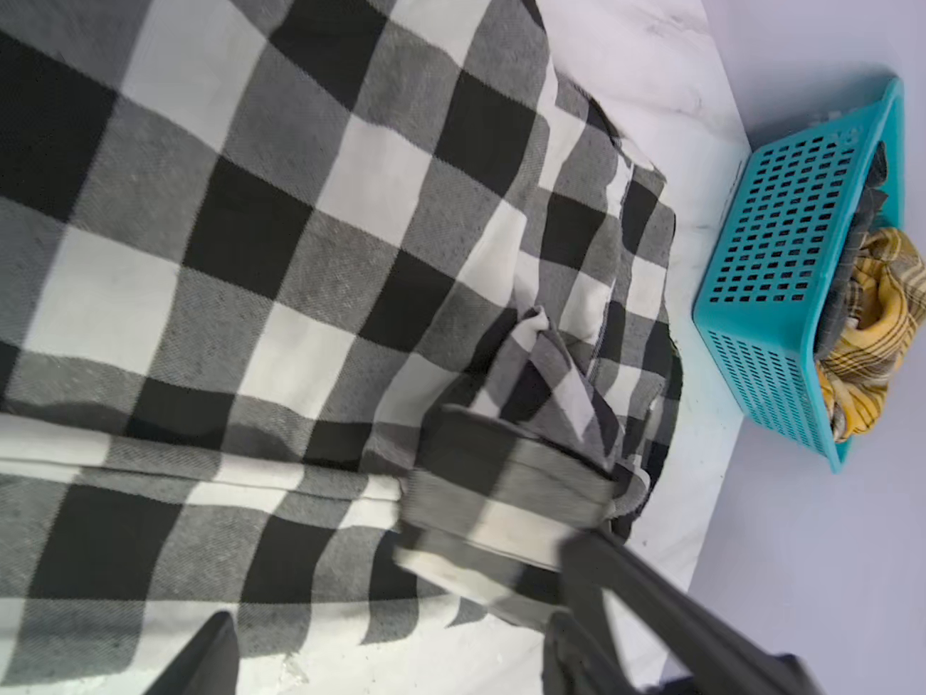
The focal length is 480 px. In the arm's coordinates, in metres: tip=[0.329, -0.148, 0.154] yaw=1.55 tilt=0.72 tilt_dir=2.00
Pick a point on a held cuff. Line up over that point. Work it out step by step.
Held cuff: pixel (509, 493)
Where the gripper would land: (201, 461)
Gap right in the picture ≈ 0.080 m
Gap up in the picture ≈ -0.004 m
Picture right, in the arm's axes = (cos(yaw), sin(yaw)) = (cos(1.55), sin(1.55)) = (0.021, 1.000)
Picture up, in the arm's axes = (-sin(yaw), cos(yaw)) = (-1.000, 0.021)
Move = gap right · picture right + gap up · picture up = 0.080 · (0.021, 1.000) + (-0.004) · (-1.000, 0.021) = (0.006, 0.080) m
Target = tip + move = (0.329, -0.148) + (0.006, 0.080) = (0.335, -0.068) m
Length of the move = √(0.006² + 0.080²) = 0.080 m
Lined up before the move (within 0.02 m)? 0.080 ≥ 0.02, so no
